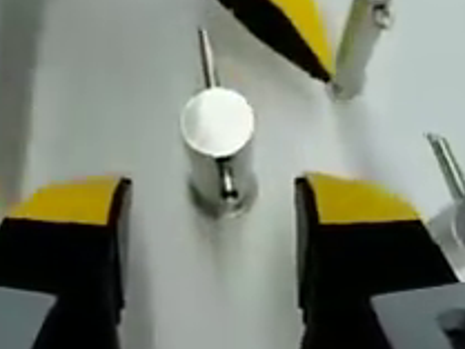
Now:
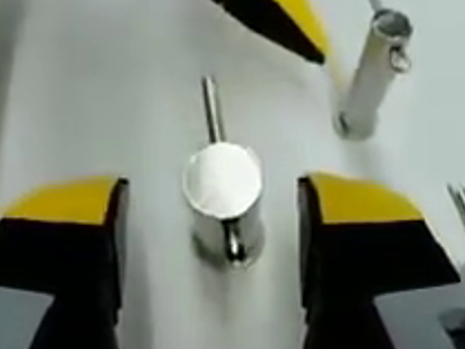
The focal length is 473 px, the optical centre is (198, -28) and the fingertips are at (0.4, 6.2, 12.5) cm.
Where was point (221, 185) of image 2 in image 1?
[216, 127]
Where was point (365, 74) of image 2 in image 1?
[353, 35]
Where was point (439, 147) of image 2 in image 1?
[424, 108]
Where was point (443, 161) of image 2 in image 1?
[428, 119]
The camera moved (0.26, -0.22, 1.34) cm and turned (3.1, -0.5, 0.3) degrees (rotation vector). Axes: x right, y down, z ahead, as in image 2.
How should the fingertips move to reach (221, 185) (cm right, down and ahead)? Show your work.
Same point in image 1: (216, 127)
Lens distortion: too large to triangulate
Estimated depth ~ 9.9 cm
Right of the camera ~ 0.5 cm
Down from the camera ~ 4.8 cm
From the fingertips = (right, down, depth) - fingertips = (0.5, 4.8, 9.9) - (0.4, 6.2, 12.5) = (0.1, -1.4, -2.6) cm
Would closing now pinch that exact spot? maybe
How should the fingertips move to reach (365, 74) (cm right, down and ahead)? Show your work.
Same point in image 1: (353, 35)
Lens distortion: too large to triangulate
Estimated depth ~ 14.4 cm
Right of the camera ~ 5.4 cm
Down from the camera ~ 3.3 cm
From the fingertips = (right, down, depth) - fingertips = (5.4, 3.3, 14.4) - (0.4, 6.2, 12.5) = (5.0, -2.9, 1.9) cm
Would closing now pinch that exact spot? no
